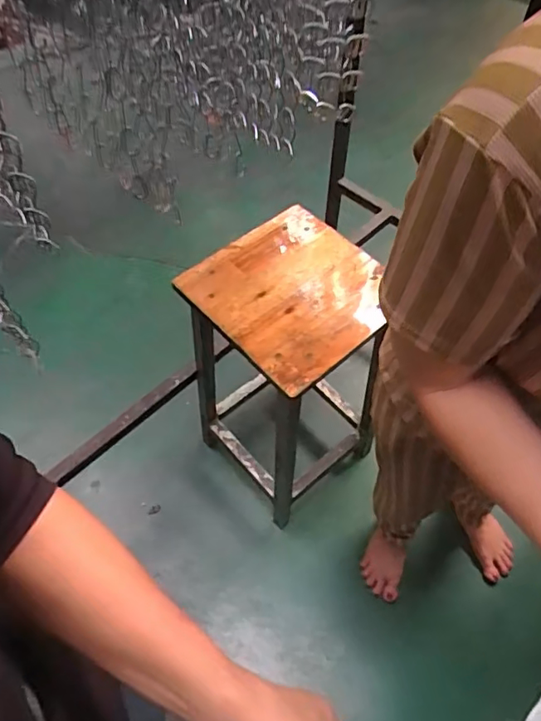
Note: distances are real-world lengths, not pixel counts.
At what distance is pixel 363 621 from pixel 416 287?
1.042 meters

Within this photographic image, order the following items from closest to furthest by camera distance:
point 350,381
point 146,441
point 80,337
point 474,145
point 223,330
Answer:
point 474,145 < point 223,330 < point 146,441 < point 350,381 < point 80,337

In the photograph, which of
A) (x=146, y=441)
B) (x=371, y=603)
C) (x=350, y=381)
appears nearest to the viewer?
(x=371, y=603)

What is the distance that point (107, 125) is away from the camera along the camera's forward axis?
0.626 meters

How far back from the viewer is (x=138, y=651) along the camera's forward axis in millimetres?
342

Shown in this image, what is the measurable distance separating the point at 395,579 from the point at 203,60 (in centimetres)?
107.0

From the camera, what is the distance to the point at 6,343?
1.668 m

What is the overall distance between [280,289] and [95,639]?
0.646 m

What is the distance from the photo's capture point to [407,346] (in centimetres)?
43.6

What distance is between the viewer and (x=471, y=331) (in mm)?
398

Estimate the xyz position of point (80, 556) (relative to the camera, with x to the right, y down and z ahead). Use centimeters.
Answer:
(-12.0, 12.3, 34.7)

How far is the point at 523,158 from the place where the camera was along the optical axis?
29.3 centimetres

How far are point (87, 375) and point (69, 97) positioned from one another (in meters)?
1.189

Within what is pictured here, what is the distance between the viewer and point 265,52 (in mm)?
741

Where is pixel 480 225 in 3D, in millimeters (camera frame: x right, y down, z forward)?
(125, -81, 327)

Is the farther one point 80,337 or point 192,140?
point 80,337

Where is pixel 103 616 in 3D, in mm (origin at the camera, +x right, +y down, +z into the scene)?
(-104, 160, 343)

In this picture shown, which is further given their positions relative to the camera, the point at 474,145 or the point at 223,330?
the point at 223,330

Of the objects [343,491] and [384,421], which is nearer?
[384,421]

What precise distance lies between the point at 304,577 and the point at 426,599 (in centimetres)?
28.0

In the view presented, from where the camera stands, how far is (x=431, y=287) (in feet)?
1.272

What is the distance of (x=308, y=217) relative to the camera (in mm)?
964

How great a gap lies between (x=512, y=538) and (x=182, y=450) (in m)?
0.798
